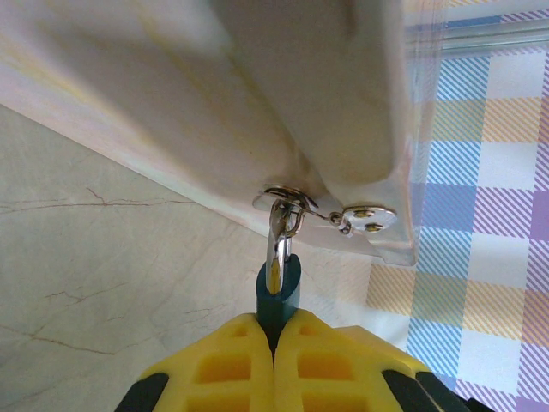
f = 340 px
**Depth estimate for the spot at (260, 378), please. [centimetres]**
6.1cm

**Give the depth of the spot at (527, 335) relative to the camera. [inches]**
22.2in

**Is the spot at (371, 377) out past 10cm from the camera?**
No

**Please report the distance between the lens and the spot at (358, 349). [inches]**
2.8in

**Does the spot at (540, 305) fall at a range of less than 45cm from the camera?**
No

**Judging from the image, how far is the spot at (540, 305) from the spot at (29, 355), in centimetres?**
71.7cm

